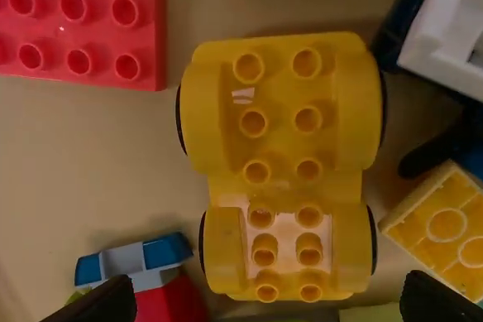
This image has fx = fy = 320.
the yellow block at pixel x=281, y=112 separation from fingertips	2.1 in
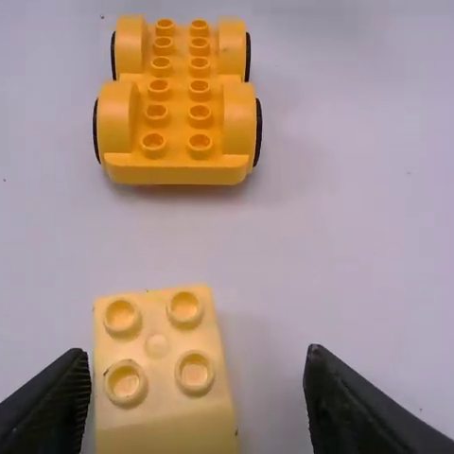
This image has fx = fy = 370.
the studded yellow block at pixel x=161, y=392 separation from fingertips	0.5 in
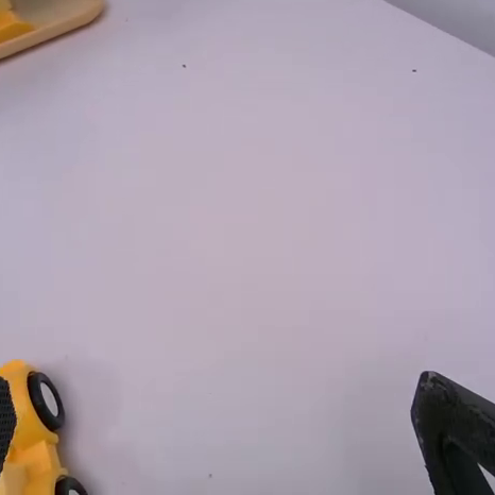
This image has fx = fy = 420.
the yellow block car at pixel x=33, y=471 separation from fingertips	4.3 in
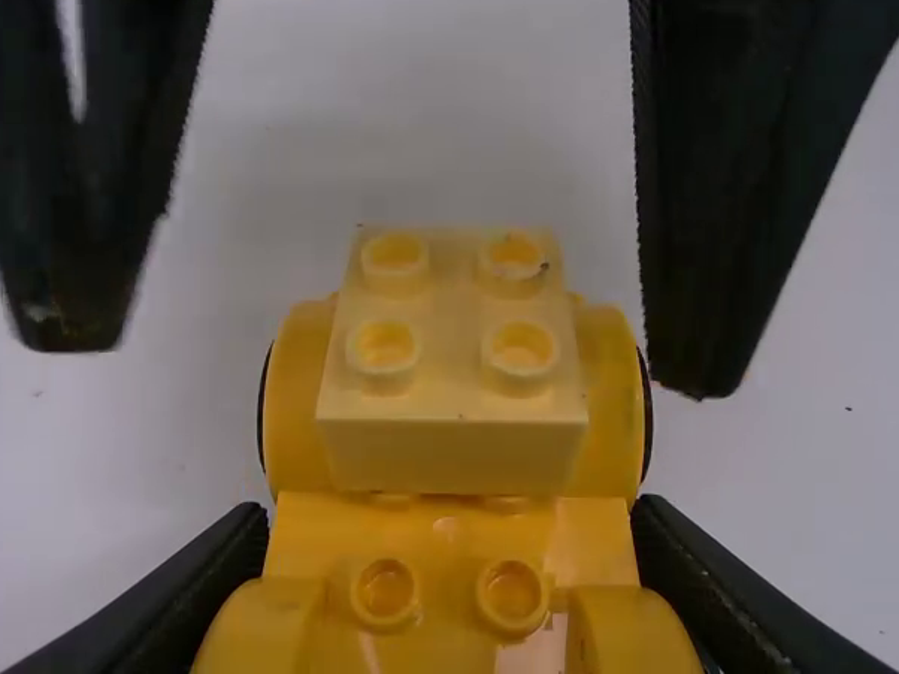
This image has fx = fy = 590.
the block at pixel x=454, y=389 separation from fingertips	1.6 in
